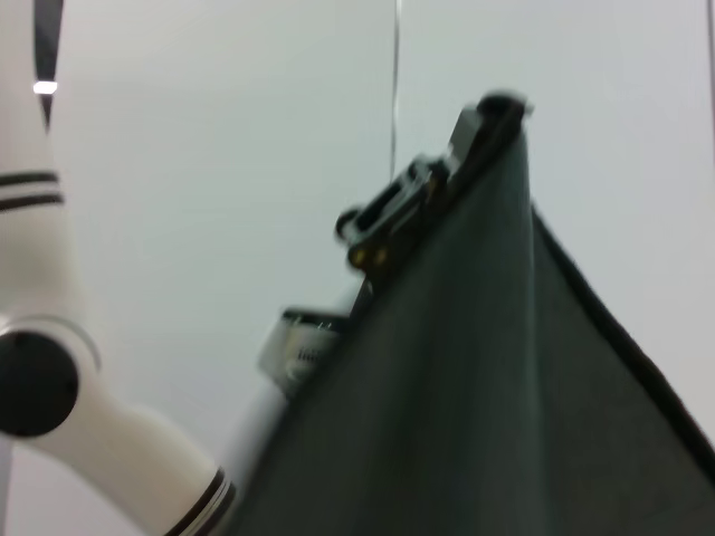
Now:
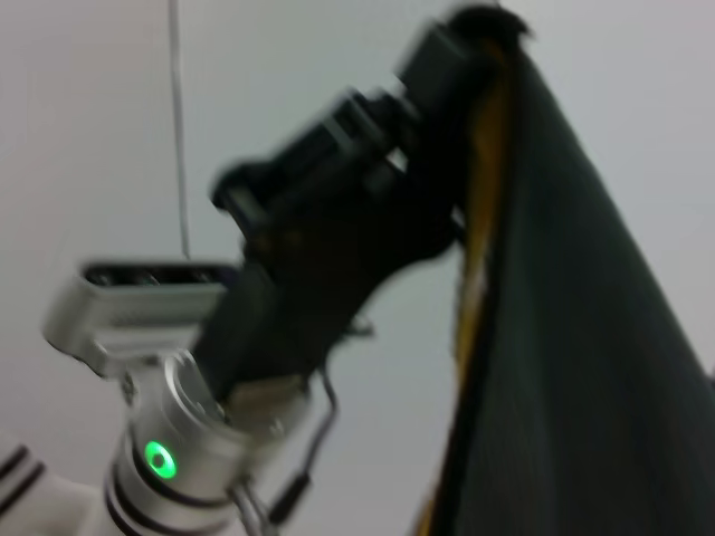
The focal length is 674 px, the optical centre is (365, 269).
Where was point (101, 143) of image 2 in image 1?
[327, 201]
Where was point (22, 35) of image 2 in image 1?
[272, 106]
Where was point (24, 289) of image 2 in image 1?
[254, 324]
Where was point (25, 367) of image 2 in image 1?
[248, 392]
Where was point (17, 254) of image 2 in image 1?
[252, 292]
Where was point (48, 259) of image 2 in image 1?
[276, 299]
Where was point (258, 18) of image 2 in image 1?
[474, 91]
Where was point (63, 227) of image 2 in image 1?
[290, 272]
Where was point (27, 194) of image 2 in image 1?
[264, 242]
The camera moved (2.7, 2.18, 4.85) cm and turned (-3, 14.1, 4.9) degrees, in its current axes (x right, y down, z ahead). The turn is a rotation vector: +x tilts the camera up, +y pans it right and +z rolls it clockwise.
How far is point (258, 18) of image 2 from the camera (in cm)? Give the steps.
Match in image 1: (474, 91)
Lens distortion: small
With the camera's turn undone = (474, 91) rotated by (3, -14.1, -4.9) degrees = (290, 52)
Shift in y = 52 - 18 = 34 px
Pixels from centre = 52 - 269 = -217 px
Depth = (focal length × move down - pixels from centre × move ahead) / shift = (674 × 2.18 - (-217) × 4.85) / 34 = (1469.32 - (-1052.45)) / 34 = 2521.77 / 34 = 74.2 cm
